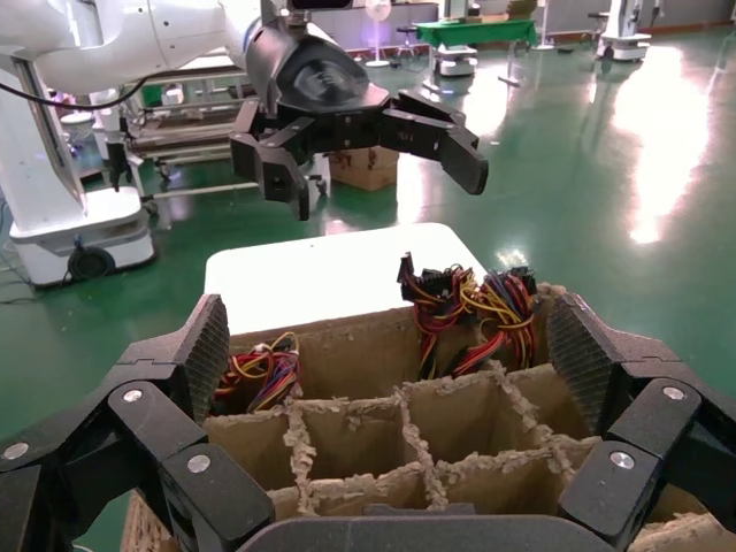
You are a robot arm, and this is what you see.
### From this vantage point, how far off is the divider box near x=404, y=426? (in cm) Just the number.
40.2

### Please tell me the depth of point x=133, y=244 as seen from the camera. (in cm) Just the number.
248.1

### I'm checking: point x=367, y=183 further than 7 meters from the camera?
No

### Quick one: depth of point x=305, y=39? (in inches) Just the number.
13.5

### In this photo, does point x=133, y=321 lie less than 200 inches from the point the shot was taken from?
Yes

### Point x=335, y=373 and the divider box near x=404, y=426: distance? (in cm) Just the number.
11.8

